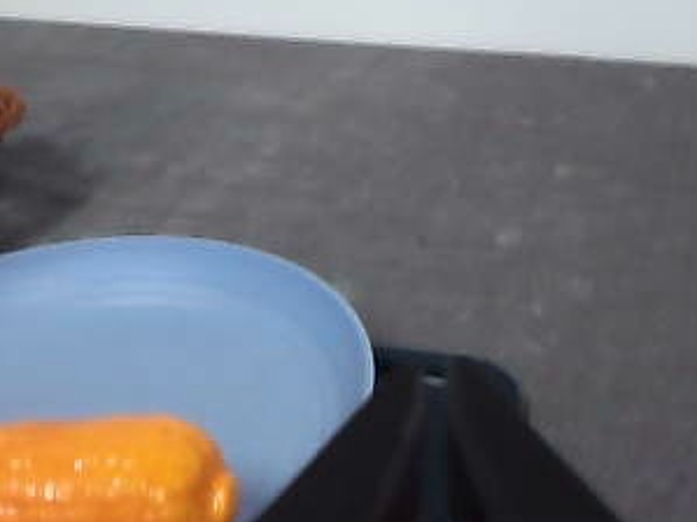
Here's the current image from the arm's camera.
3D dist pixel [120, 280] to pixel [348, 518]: 37.2 centimeters
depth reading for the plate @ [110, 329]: 43.1 centimeters
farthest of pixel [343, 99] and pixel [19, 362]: pixel [343, 99]
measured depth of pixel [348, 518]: 8.7 centimeters
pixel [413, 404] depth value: 10.9 centimeters
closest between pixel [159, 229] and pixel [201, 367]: pixel [201, 367]
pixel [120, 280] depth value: 44.6 centimeters
